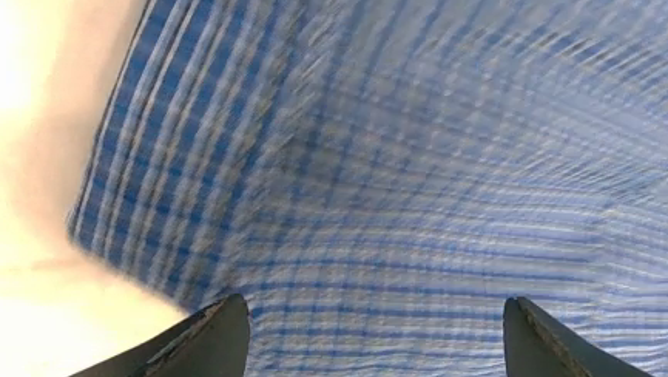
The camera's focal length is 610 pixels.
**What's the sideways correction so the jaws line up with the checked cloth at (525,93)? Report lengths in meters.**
right by 0.046

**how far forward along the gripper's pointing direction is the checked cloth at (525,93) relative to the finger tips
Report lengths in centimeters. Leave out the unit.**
8.2

